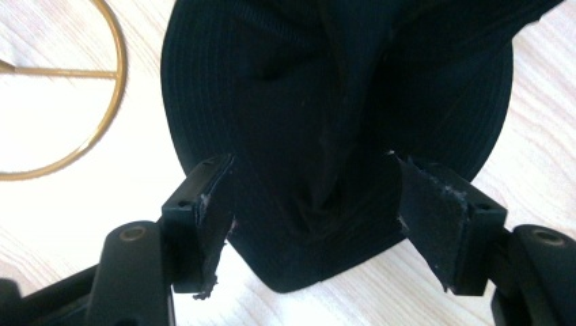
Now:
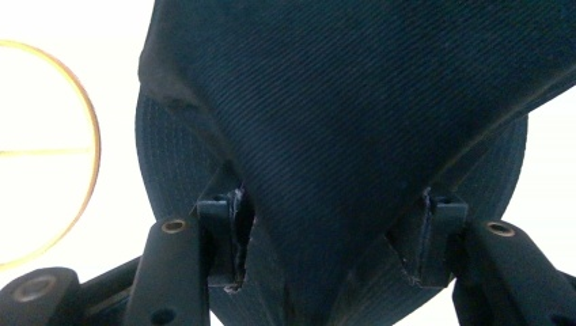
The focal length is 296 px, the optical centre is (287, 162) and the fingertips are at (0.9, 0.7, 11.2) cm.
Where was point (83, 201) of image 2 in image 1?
[99, 125]
